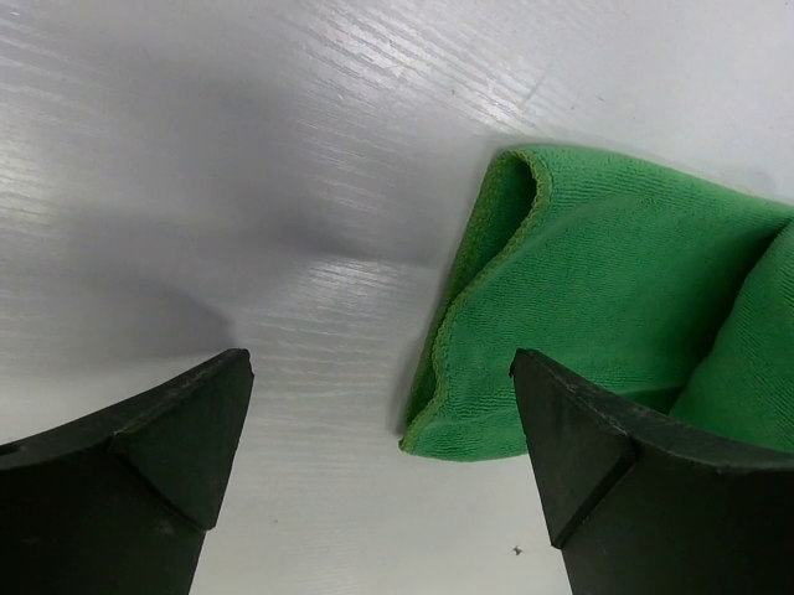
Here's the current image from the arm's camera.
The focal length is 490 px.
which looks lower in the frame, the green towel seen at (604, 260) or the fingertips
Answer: The fingertips are lower in the frame.
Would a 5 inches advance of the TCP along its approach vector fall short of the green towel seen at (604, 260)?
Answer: No.
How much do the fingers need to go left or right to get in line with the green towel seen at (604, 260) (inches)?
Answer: Around 3.4 inches to the right.
